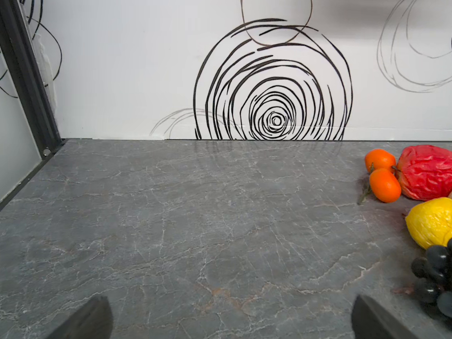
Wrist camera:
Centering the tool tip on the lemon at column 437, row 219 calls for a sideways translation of 21.0 cm right.
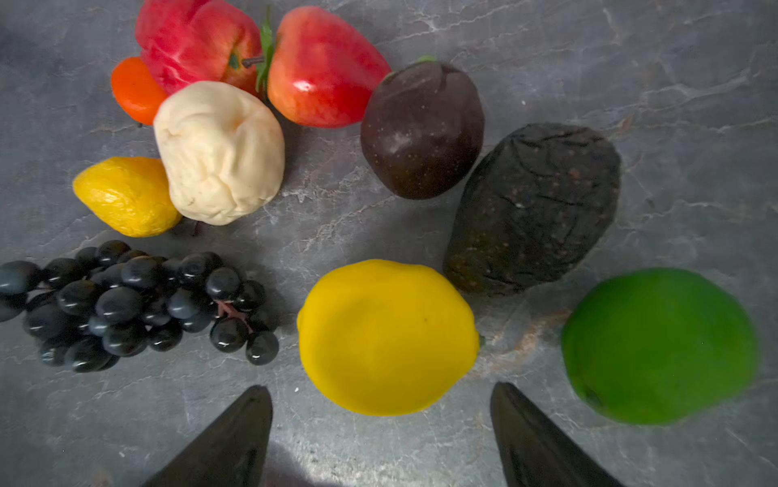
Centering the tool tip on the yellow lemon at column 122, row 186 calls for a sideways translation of 15.9 cm left.
